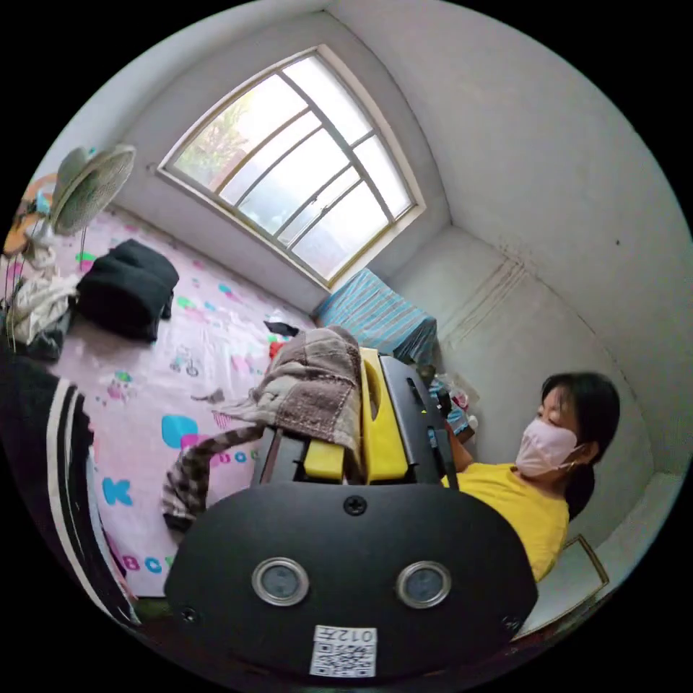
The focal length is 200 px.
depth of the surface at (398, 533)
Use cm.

3.9 cm.

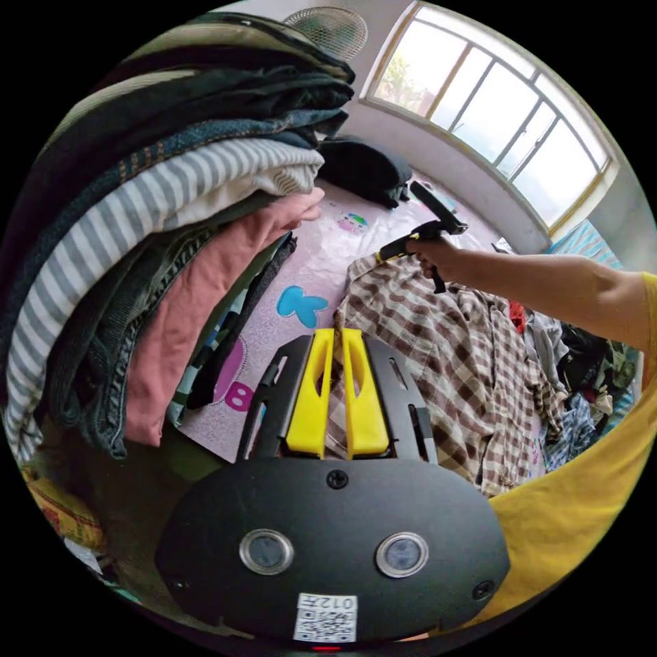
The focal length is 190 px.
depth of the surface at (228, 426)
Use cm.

25.9 cm.

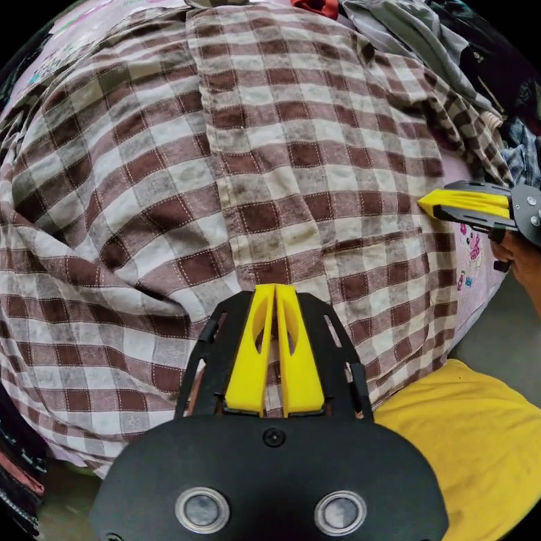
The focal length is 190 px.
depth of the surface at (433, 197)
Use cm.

20.0 cm.

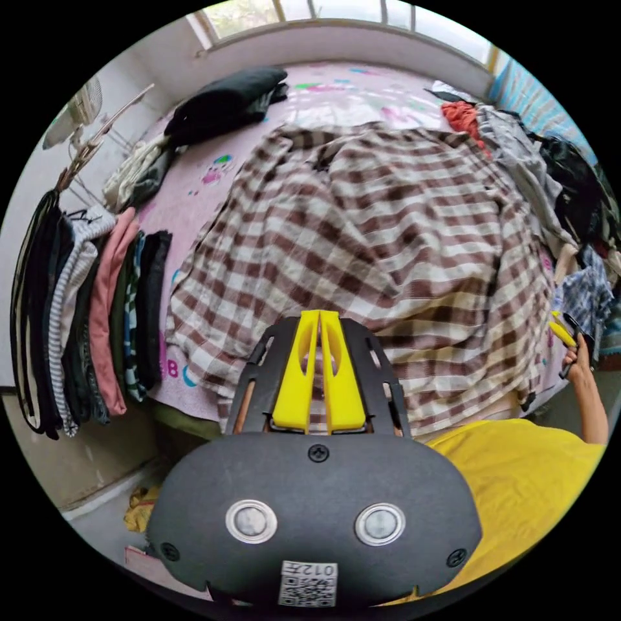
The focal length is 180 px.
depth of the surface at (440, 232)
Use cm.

25.4 cm.

